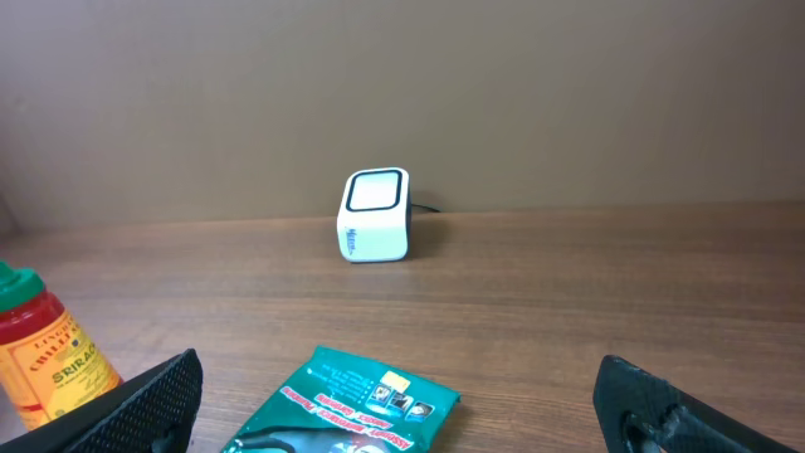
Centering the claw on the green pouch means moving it 3.7 centimetres to the left and 17.6 centimetres down.
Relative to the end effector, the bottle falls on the left.
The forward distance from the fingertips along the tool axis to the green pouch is 14.6 centimetres.
